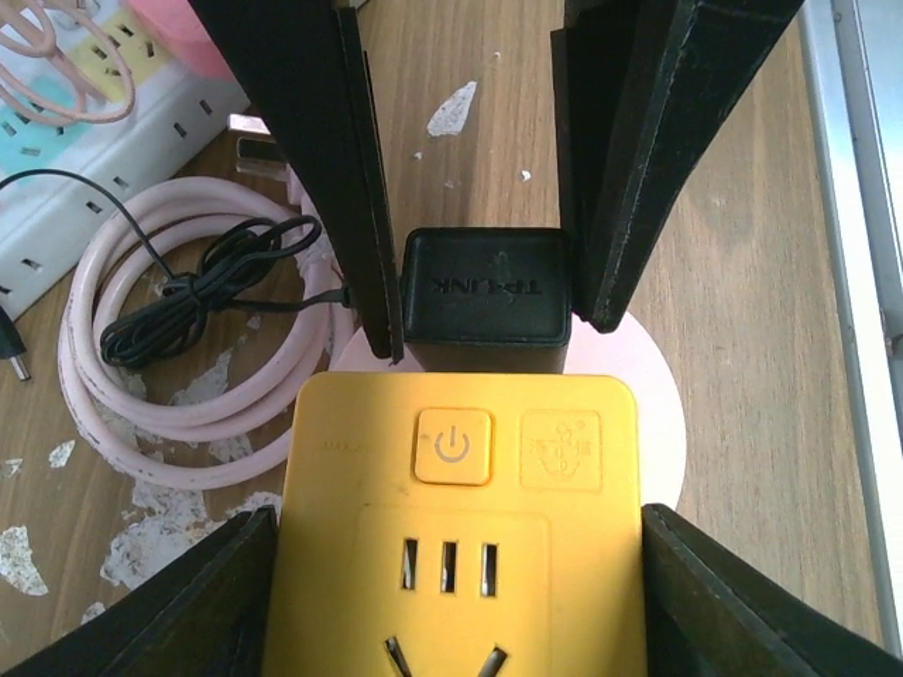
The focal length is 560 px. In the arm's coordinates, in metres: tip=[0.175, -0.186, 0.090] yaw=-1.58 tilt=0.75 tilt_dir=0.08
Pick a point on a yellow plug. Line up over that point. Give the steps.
Yellow plug: at (459, 532)
Where the gripper would land: (453, 542)
Offset right in the picture: about 0.001 m
Offset up in the picture: about 0.002 m
Picture right, in the arm's axes = (cos(yaw), sin(yaw)) = (cos(-1.58), sin(-1.58)) = (-0.009, -1.000)
Picture up, in the arm's axes = (-sin(yaw), cos(yaw)) = (1.000, -0.009)
Move = offset right * picture right + offset up * picture up = 0.001 * (-0.009, -1.000) + 0.002 * (1.000, -0.009) = (0.002, -0.001) m
Goal = tip + move = (0.175, -0.186) + (0.002, -0.001) = (0.177, -0.187) m
Length of the move = sqrt(0.002^2 + (-0.001)^2) = 0.002 m
Lined up before moving (within 0.02 m)? 0.002 < 0.02, so yes
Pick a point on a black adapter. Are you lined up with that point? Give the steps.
Black adapter: at (487, 289)
Where the gripper would land: (453, 542)
Offset right in the picture: about 0.007 m
Offset up in the picture: about 0.048 m
Picture right, in the arm's axes = (cos(yaw), sin(yaw)) = (cos(-1.58), sin(-1.58)) = (-0.009, -1.000)
Picture up, in the arm's axes = (-sin(yaw), cos(yaw)) = (1.000, -0.009)
Move = offset right * picture right + offset up * picture up = 0.007 * (-0.009, -1.000) + 0.048 * (1.000, -0.009) = (0.048, -0.007) m
Goal = tip + move = (0.175, -0.186) + (0.048, -0.007) = (0.223, -0.193) m
Length of the move = sqrt(0.048^2 + (-0.007)^2) = 0.049 m
Lined up (within 0.02 m)? 0.049 >= 0.02, so no
